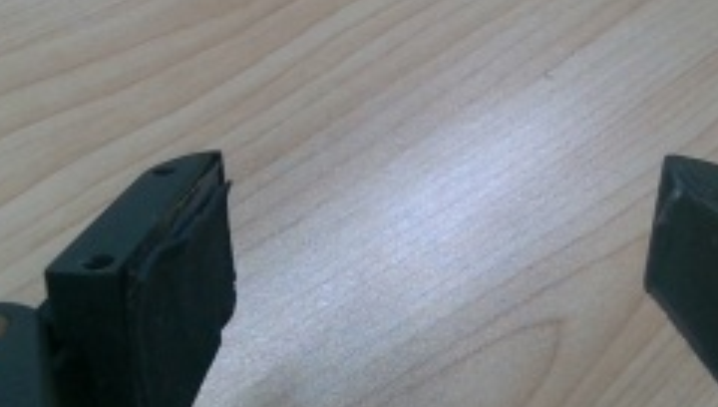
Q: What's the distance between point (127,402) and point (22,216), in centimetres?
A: roughly 9.0 cm
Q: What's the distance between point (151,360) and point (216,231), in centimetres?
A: roughly 2.5 cm
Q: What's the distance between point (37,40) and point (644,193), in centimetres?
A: roughly 16.2 cm
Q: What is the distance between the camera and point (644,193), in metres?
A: I'd say 0.158 m.
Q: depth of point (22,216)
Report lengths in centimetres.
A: Approximately 15.0 cm.
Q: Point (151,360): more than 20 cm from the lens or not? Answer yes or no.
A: No.
